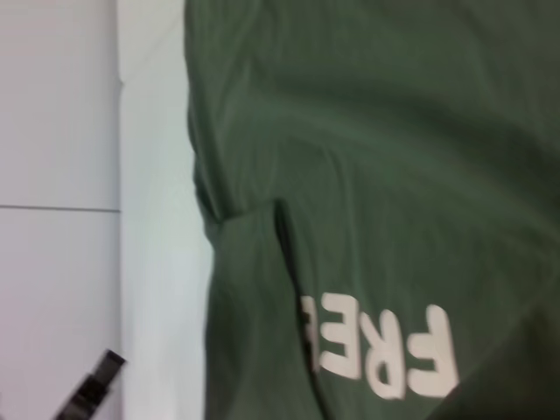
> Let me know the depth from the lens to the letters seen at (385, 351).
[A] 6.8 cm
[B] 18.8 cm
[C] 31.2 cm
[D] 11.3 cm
[C] 31.2 cm
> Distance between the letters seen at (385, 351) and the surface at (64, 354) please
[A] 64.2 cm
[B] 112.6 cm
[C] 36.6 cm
[A] 64.2 cm
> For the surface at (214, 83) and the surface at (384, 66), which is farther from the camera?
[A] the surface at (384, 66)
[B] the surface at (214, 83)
[B] the surface at (214, 83)
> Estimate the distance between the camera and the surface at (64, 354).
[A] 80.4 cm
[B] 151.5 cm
[A] 80.4 cm
